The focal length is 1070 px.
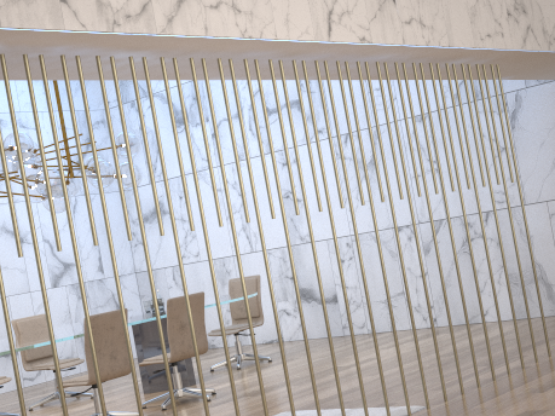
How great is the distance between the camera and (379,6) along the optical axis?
287 inches

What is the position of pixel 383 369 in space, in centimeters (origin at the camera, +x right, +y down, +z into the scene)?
(98, 149, 991)

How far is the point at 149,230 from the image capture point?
620 inches

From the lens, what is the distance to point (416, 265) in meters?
12.9

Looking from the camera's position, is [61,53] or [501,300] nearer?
[61,53]

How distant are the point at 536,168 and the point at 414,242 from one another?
5.85ft

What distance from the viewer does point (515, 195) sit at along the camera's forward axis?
1208cm

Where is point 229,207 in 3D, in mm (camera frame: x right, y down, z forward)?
(-282, -3, 6221)

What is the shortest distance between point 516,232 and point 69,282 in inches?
250

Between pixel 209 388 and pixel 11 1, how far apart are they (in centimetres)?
594

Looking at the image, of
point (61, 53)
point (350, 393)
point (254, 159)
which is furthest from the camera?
point (254, 159)

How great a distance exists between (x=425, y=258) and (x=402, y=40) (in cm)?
577

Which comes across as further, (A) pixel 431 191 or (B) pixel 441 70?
(A) pixel 431 191

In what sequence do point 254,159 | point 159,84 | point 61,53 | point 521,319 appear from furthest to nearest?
point 159,84, point 254,159, point 521,319, point 61,53

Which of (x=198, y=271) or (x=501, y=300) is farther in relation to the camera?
(x=198, y=271)

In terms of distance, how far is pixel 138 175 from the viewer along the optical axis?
10.5 m

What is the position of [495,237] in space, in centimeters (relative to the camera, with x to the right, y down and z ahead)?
(244, 34, 1228)

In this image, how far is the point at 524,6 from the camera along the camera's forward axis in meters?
8.96

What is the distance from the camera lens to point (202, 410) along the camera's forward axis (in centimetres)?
923

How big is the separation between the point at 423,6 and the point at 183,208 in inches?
317

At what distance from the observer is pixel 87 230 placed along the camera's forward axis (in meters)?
15.4

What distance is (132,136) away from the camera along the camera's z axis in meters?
11.0

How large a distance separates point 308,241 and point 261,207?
0.88 m
